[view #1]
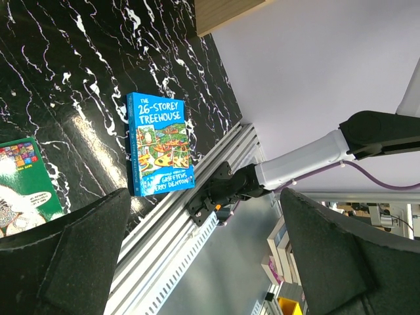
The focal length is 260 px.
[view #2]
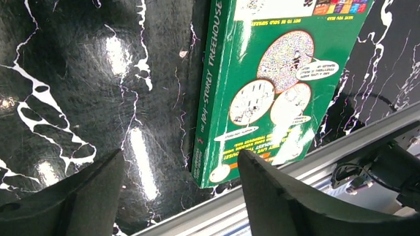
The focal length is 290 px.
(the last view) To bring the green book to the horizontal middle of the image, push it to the left.
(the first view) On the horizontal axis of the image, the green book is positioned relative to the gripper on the left.
